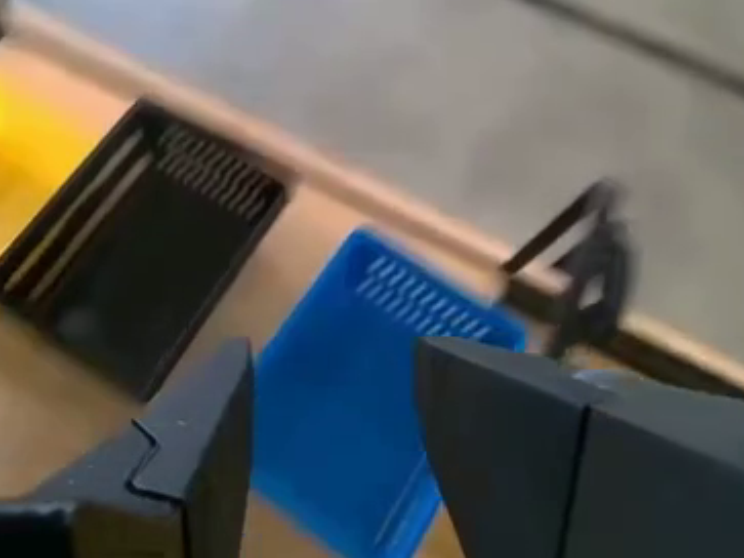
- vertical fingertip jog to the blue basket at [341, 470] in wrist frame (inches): down: 8.3
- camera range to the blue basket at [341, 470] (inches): 15.8
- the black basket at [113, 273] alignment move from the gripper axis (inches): left: 4.9, down: 4.7
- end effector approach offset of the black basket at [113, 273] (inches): 12.7
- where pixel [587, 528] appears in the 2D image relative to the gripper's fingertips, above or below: below
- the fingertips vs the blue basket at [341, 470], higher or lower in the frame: higher
